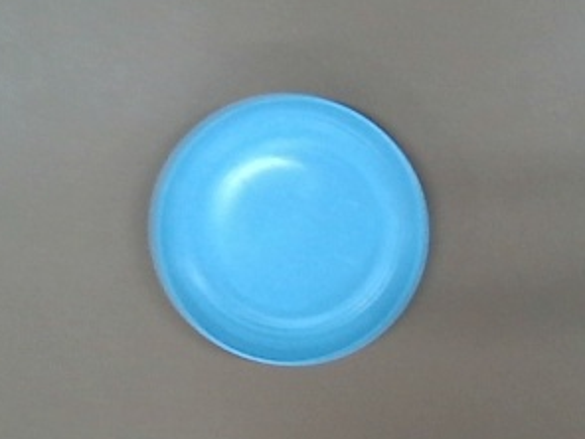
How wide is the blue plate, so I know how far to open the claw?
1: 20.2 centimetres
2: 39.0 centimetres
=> 1
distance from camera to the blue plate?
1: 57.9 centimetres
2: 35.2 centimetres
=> 1
